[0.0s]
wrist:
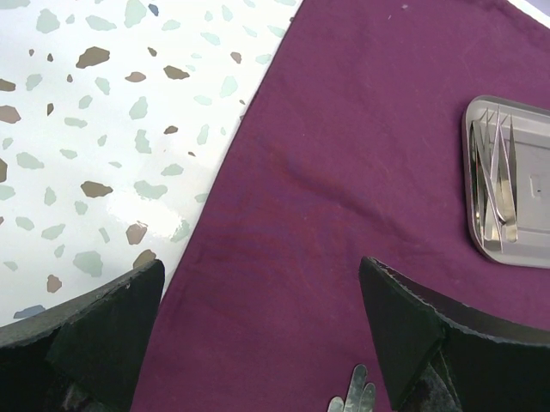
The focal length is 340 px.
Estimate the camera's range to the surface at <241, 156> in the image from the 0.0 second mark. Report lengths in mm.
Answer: About 255 mm.
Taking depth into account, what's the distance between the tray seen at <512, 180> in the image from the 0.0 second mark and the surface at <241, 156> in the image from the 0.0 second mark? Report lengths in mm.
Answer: Just about 263 mm.
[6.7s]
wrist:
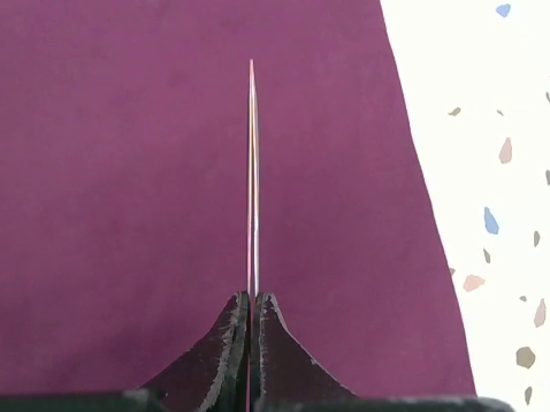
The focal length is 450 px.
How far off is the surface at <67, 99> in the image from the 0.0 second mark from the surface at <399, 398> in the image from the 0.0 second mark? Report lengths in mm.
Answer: Around 265 mm.
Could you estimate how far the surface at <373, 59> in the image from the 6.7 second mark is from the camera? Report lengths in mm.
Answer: Maybe 262 mm.
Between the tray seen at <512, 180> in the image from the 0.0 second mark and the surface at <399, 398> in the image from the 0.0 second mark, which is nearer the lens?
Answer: It's the surface at <399, 398> in the image from the 0.0 second mark.
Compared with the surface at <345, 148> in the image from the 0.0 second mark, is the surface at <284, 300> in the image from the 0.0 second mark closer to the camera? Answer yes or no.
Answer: yes
